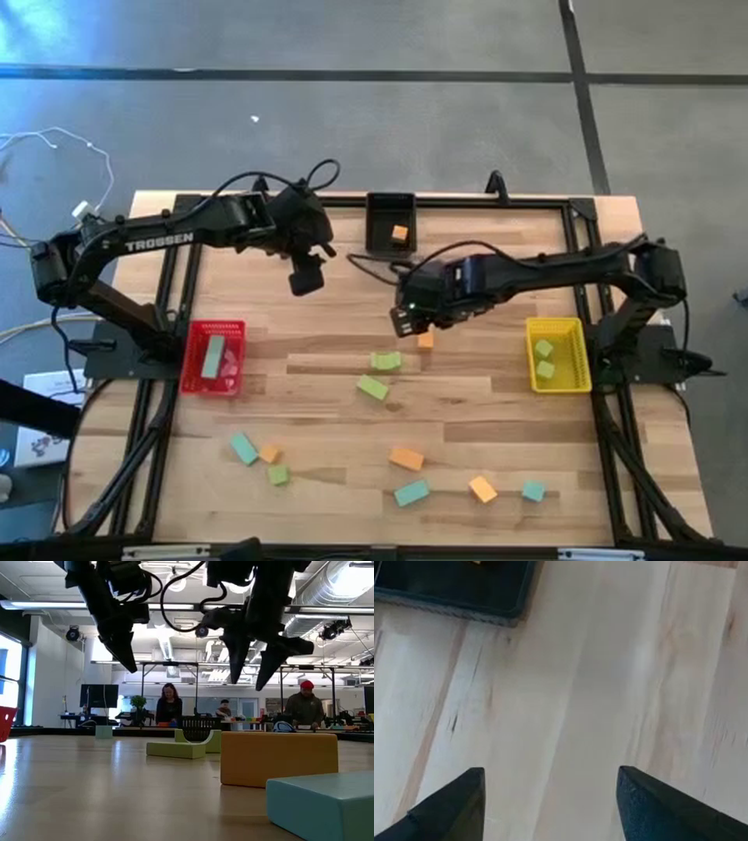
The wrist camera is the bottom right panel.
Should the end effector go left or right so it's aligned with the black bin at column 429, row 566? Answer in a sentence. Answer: For alignment with the black bin at column 429, row 566, the direction of travel is left.
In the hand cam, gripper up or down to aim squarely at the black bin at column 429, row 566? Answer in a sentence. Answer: In the camera picture, the vertical way to aim at the black bin at column 429, row 566 is up.
